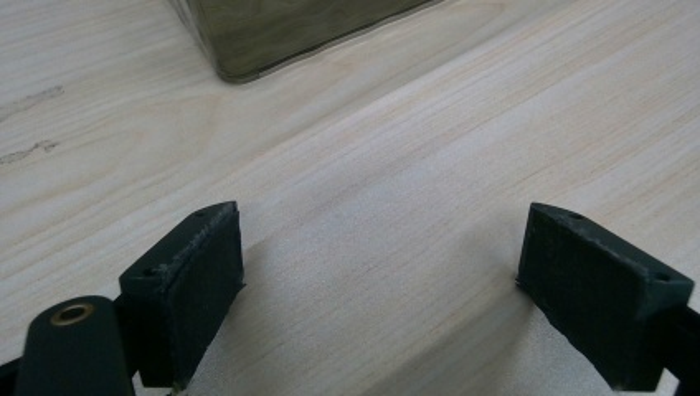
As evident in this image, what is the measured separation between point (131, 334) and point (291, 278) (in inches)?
2.00

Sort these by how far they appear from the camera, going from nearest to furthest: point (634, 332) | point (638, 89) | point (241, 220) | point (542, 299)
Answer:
point (634, 332) → point (542, 299) → point (241, 220) → point (638, 89)

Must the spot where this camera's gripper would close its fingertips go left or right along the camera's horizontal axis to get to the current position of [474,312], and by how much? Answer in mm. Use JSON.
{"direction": "right", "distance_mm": 25}

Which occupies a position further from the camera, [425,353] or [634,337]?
[425,353]

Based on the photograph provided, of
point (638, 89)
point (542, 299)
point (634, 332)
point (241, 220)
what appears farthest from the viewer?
point (638, 89)

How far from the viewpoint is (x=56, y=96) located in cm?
14.0

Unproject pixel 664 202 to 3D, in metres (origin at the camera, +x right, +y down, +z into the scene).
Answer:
(0.104, 0.002, 0.116)

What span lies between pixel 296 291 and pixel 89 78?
0.125 m

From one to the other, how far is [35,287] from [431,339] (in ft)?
0.380

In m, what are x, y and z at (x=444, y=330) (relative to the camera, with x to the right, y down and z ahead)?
(0.027, 0.037, 0.098)

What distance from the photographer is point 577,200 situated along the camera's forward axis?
117 millimetres

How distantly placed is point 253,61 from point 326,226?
0.243 ft

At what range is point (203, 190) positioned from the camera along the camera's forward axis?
120 mm

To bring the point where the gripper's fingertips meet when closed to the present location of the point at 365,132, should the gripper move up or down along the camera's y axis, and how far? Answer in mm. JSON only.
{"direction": "up", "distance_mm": 30}

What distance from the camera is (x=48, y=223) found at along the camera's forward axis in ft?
0.374

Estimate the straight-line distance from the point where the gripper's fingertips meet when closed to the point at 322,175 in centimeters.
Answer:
2.6

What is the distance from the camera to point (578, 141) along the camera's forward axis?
0.420ft

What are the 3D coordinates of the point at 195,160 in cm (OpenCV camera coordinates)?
(-5.4, -1.3, 12.5)

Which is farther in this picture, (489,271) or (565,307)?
(489,271)

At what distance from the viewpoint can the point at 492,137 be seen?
129mm

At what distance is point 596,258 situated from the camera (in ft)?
0.226

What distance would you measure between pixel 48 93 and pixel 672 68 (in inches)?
9.93

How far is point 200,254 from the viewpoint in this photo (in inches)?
2.68

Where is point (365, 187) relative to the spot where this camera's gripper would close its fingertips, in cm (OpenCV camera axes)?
(-0.5, -1.0, 0.7)

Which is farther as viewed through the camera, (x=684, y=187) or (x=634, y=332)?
(x=684, y=187)

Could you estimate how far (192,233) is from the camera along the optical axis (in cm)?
7.1
